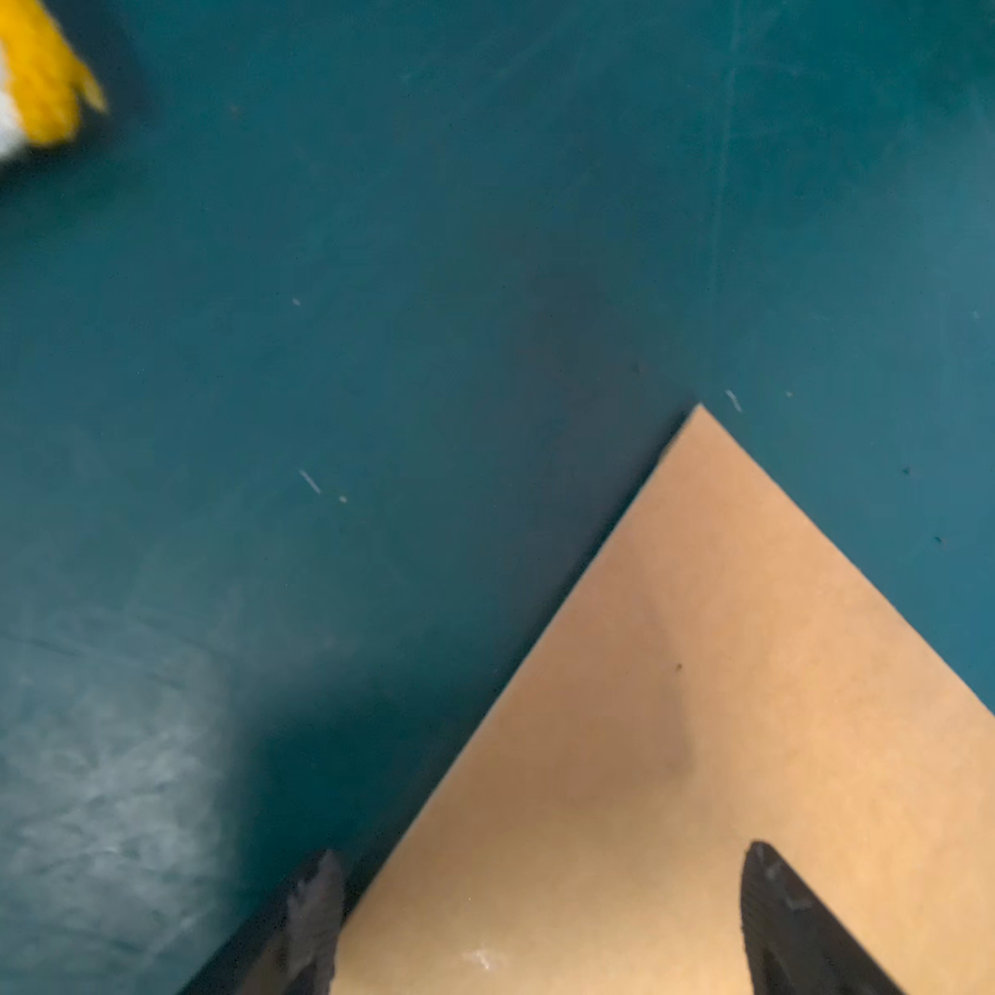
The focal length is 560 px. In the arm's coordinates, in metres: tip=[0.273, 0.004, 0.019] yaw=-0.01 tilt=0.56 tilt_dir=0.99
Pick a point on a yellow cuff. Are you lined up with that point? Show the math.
Yellow cuff: pixel (51, 77)
Going straight down, the gripper lands at: (522, 823)
Gap right in the image ~ -0.069 m
Gap up in the image ~ 0.111 m
Image right, in the arm's axes = (cos(yaw), sin(yaw)) = (cos(-0.01), sin(-0.01)) = (1.000, -0.010)
Image up, in the arm's axes = (-sin(yaw), cos(yaw)) = (0.010, 1.000)
Move = gap right * image right + gap up * image up = -0.069 * (1.000, -0.010) + 0.111 * (0.010, 1.000) = (-0.068, 0.112) m
Goal = tip + move = (0.273, 0.004) + (-0.068, 0.112) = (0.205, 0.116) m
Distance to move = sqrt((-0.068)**2 + 0.112**2) = 0.131 m
Lined up (within 0.02 m)? 0.131 >= 0.02, so no
